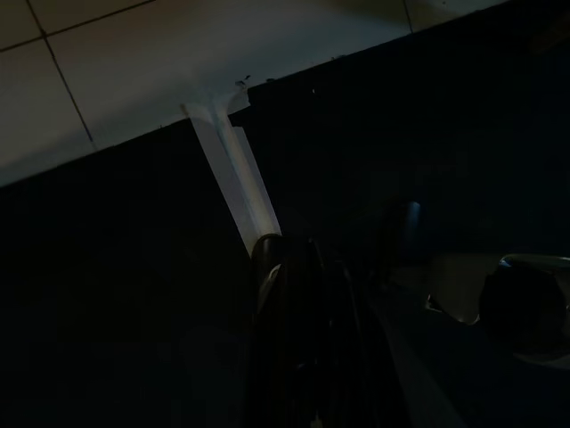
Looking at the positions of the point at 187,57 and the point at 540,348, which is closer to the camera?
the point at 540,348

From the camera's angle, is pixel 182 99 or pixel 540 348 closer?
pixel 540 348

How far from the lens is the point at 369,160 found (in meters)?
0.687

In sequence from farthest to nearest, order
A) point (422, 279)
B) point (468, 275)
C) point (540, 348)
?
point (422, 279) → point (468, 275) → point (540, 348)

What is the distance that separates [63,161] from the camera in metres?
0.618

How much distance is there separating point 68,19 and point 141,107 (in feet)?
0.583

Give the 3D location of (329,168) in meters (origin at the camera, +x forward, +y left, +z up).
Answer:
(0.679, -0.083, 0.083)

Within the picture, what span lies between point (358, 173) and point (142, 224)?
408 mm

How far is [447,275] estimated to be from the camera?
488 millimetres

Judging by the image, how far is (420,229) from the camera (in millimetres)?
722

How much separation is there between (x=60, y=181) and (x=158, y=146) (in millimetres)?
175

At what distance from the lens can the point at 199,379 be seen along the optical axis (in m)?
0.712

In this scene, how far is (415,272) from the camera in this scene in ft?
1.939

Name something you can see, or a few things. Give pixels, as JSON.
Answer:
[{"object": "white tiles", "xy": [107, 71]}]

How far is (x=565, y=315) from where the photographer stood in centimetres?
31.0

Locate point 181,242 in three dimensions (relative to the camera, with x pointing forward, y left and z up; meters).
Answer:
(0.659, 0.191, -0.054)

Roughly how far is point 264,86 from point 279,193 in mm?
192

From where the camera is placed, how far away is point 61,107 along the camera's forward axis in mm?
609
